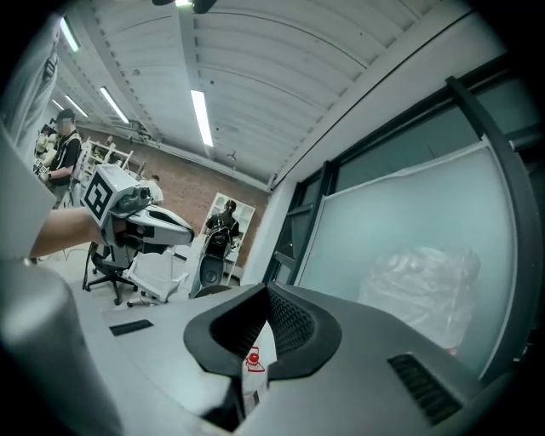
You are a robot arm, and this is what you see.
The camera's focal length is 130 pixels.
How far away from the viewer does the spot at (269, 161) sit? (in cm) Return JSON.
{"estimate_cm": 267.6}
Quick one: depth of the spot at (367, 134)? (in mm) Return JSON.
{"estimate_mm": 1039}
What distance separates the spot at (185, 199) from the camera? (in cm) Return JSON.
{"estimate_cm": 292.7}
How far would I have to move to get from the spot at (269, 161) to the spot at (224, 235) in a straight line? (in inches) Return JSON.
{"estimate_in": 75.6}
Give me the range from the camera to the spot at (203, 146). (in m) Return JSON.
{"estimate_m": 2.724}
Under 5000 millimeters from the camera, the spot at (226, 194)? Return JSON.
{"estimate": true}
